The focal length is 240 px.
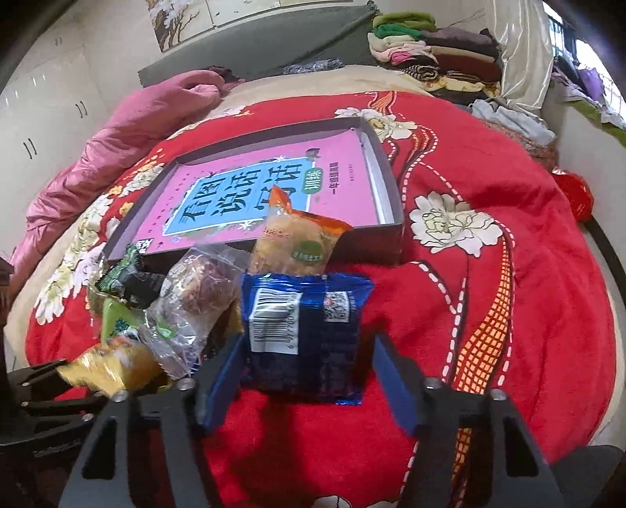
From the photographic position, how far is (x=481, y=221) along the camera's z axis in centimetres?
16.8

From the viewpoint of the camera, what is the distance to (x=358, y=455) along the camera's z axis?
0.095 metres

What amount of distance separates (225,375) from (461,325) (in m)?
0.131

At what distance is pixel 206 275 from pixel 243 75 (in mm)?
2137

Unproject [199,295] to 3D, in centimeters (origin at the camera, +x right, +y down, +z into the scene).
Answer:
(-5.7, 1.1, 11.4)

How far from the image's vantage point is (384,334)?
107 mm

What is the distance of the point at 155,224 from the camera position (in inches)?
10.03

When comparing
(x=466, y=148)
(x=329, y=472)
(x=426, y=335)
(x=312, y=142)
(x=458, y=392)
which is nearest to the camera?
(x=458, y=392)

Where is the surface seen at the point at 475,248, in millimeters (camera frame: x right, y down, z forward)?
(122, -18, 147)

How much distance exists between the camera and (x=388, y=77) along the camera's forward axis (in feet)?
2.299

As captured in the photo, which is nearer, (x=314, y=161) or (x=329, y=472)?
(x=329, y=472)

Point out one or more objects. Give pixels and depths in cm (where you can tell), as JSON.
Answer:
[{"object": "orange pack", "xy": [301, 242], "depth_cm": 12.1}, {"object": "pink quilt", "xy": [117, 129]}, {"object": "blue packet", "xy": [305, 328], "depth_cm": 10.2}, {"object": "box", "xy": [391, 203], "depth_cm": 16.3}]

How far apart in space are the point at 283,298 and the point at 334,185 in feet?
0.508

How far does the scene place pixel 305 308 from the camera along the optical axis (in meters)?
0.100

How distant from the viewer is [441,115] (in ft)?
1.047

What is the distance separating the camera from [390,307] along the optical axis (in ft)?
0.424

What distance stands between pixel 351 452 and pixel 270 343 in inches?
2.84

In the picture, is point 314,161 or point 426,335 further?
point 314,161
